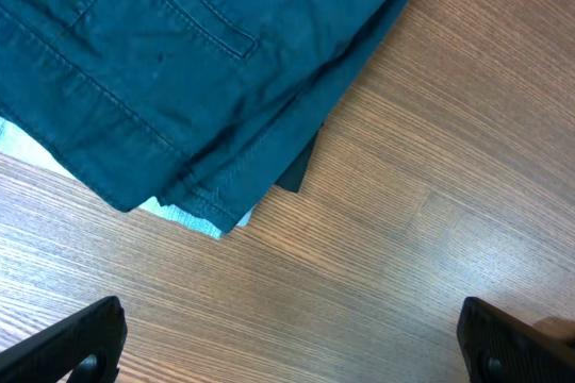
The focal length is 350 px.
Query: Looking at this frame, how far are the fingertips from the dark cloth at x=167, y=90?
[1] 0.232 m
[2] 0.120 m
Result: [2]
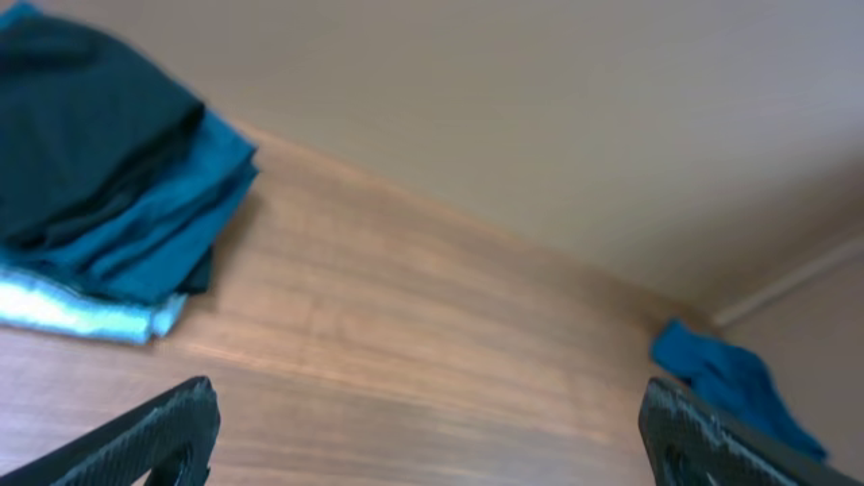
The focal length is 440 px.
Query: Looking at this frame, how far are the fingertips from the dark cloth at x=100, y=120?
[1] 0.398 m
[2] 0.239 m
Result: [1]
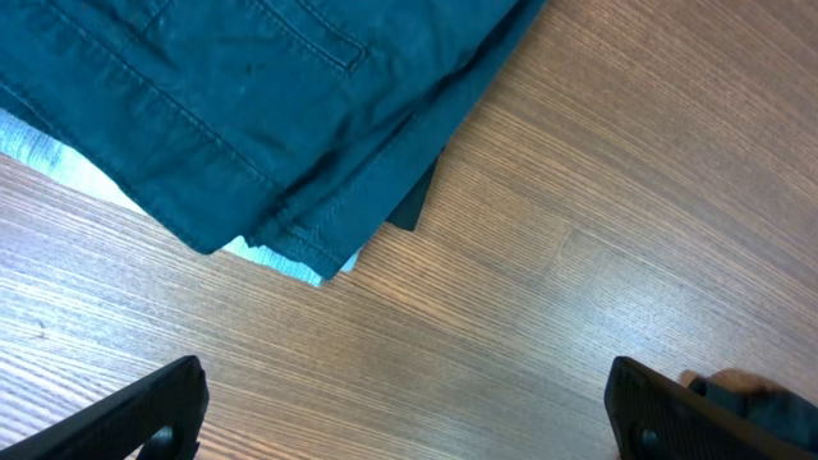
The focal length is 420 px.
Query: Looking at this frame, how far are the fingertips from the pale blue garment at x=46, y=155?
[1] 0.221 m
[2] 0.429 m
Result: [1]
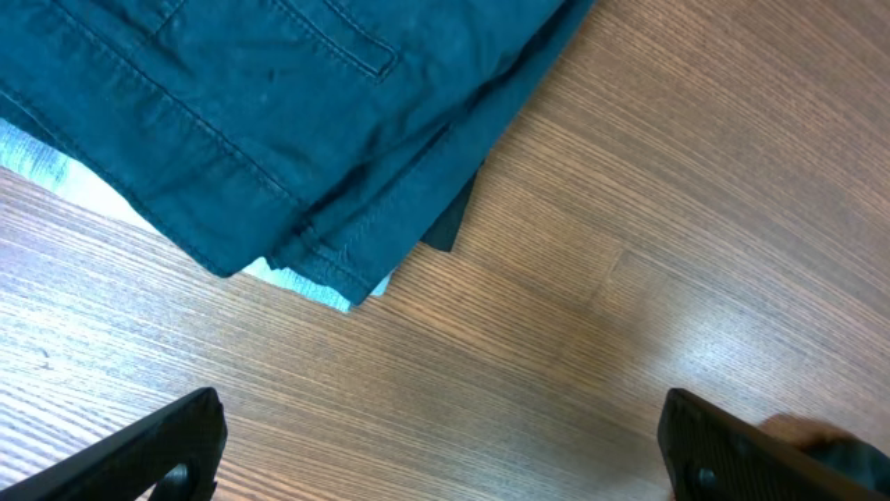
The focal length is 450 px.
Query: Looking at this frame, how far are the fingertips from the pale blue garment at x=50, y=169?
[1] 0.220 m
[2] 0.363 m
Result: [1]
